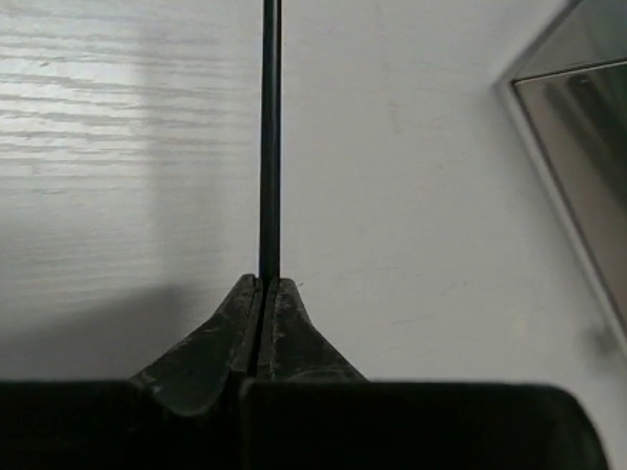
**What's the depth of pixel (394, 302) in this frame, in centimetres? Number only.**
23.2

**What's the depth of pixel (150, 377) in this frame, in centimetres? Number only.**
8.0

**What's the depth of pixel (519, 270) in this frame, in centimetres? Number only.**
27.7

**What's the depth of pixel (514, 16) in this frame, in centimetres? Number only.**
26.2

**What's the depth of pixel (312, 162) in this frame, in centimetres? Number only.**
20.5

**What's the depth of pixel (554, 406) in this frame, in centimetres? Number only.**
3.5

